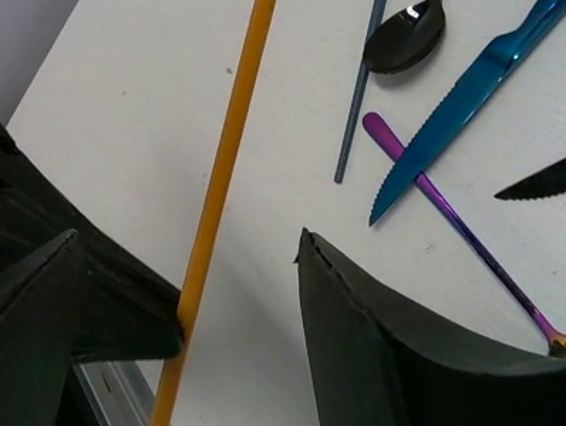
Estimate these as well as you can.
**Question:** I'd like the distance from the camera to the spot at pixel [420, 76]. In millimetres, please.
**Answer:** 322 mm

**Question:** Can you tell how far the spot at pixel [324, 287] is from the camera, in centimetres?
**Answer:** 11.5 cm

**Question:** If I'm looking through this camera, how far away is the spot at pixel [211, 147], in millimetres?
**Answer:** 404 mm

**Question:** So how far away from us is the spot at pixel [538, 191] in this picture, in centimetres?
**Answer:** 27.8 cm

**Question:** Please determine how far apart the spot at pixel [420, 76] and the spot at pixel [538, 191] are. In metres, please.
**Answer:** 0.091 m

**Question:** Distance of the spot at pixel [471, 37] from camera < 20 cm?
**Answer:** No

